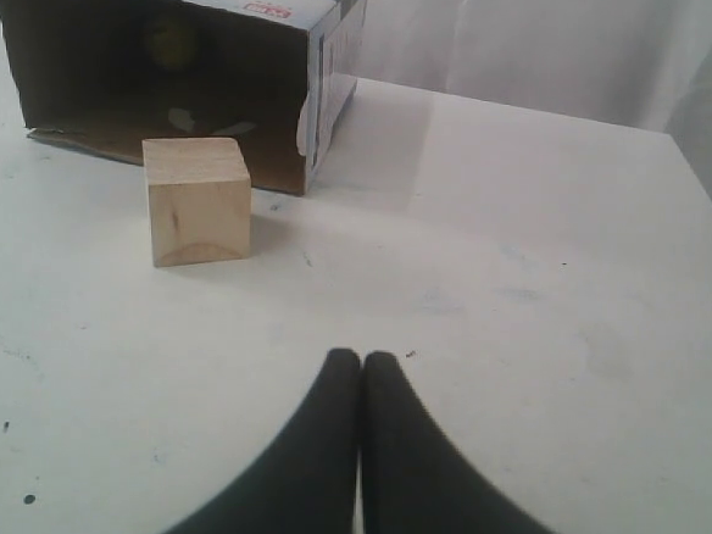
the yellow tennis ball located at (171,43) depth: 60.1 centimeters
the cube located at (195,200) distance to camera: 36.4 centimeters
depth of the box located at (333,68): 49.0 centimeters
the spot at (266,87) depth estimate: 62.8 centimeters
